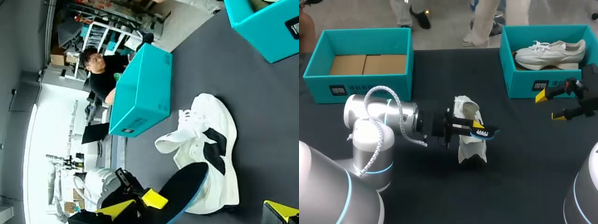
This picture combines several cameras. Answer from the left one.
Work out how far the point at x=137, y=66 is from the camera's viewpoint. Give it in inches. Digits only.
33.4
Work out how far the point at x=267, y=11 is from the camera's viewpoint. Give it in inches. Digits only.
7.8
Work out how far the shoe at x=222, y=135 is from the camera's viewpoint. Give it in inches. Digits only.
13.6
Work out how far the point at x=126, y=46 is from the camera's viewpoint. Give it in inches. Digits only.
153.2
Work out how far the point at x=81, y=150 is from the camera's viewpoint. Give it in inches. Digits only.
159.5
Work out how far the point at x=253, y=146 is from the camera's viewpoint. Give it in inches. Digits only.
11.9
